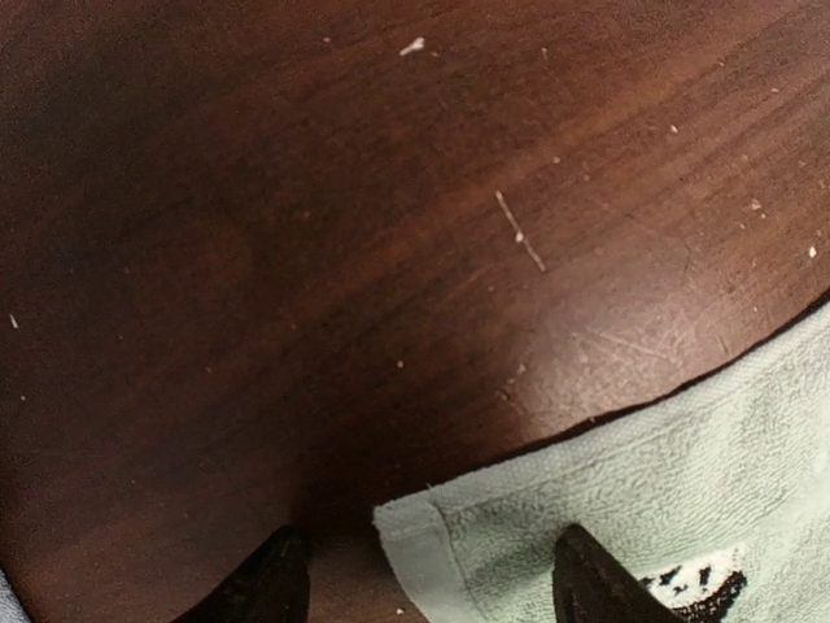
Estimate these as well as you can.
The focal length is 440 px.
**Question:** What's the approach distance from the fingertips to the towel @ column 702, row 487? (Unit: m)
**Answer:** approximately 0.006m

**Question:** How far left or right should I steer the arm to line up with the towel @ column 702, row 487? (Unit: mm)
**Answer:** right: 72mm

